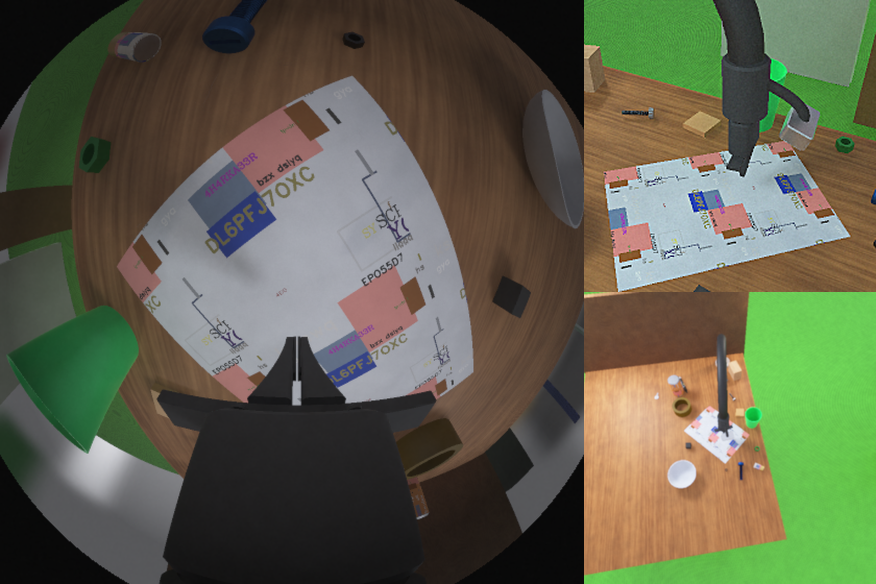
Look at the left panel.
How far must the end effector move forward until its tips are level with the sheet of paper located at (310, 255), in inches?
Approximately 1.2 inches
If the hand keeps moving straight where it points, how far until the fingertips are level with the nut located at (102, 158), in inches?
Approximately 0.9 inches
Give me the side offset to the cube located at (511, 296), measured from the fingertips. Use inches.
Right 7.3 inches
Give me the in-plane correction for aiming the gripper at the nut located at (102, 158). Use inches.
Left 5.4 inches; up 4.7 inches
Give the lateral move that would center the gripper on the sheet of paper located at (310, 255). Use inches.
Right 0.3 inches
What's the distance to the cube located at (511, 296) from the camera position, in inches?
Approximately 4.2 inches
